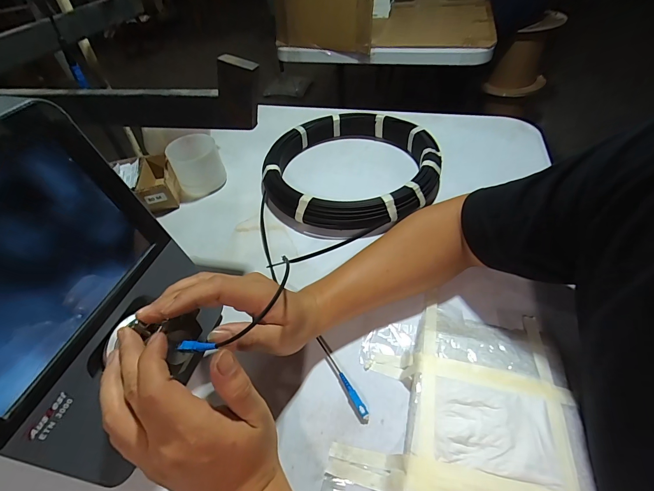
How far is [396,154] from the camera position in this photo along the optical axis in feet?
2.021

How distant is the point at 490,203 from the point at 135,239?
36.6cm

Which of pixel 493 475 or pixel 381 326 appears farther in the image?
pixel 381 326

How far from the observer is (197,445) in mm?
211

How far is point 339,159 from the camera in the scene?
624 mm

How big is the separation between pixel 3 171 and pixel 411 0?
174.2 cm

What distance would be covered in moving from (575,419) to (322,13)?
45.37 inches

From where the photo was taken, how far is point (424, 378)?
310 millimetres

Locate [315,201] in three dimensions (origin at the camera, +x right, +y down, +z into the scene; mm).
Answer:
(-18, -65, 483)

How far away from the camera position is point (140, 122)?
1.251 ft

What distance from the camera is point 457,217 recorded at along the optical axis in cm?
37.7

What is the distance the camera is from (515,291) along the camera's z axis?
401 mm

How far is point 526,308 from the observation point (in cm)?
38.2

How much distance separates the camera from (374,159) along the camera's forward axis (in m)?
0.618

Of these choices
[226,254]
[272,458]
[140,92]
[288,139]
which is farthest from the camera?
[288,139]

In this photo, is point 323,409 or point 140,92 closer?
point 323,409

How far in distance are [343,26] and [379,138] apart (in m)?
0.643

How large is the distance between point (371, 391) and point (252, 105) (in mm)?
324

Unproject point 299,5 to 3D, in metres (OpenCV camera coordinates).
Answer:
(-0.085, -0.730, 0.988)

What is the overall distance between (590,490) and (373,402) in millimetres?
174

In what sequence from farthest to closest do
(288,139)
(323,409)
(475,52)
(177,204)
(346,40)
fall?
(346,40), (475,52), (288,139), (177,204), (323,409)

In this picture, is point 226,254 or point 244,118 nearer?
point 244,118

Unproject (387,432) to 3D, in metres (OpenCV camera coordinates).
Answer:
(0.058, 0.178, 0.309)
